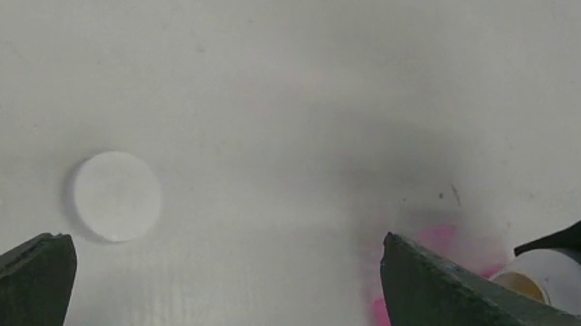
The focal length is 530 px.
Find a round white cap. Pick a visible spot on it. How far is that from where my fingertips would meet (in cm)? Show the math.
Where the fingertips would meet: pixel (224, 245), depth ≈ 14.9 cm
Round white cap: pixel (117, 189), depth ≈ 22.0 cm
Forward = object depth − fingertip depth = 22.0 − 14.9 = 7.1 cm
Right of the fingertips ≈ -4.4 cm
Down from the fingertips ≈ -1.5 cm
Straight-line distance = √(forward² + right² + down²) = √(7.1² + (-4.4)² + (-1.5)²) = 8.5 cm
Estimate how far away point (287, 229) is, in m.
0.27
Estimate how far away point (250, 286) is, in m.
0.25
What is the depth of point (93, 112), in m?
0.23
